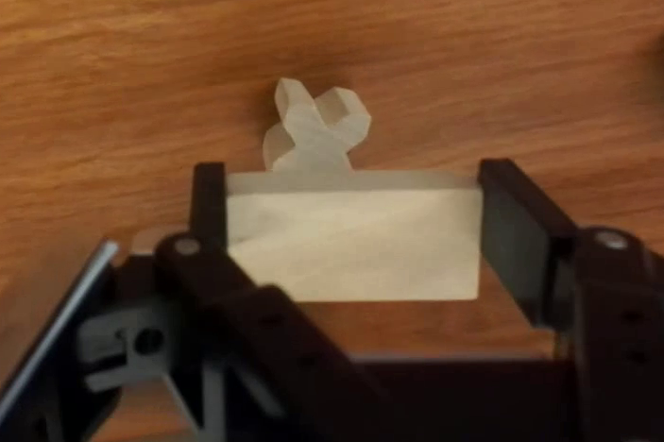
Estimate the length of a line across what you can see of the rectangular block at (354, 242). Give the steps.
Actual size: about 3.2 cm
Edges: (354, 171), (354, 300)
Size in pixels = 300 - 171 = 129 px
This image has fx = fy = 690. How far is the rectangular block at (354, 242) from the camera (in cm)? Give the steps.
Depth = focal length * actual size / size in pixels = 690 * 3.2 / 129 = 17.1 cm
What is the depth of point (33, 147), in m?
0.223
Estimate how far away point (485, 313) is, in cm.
24.7
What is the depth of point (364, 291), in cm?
17.3
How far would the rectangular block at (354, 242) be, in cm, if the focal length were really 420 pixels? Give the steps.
Depth = focal length * actual size / size in pixels = 420 * 3.2 / 129 = 10.4 cm
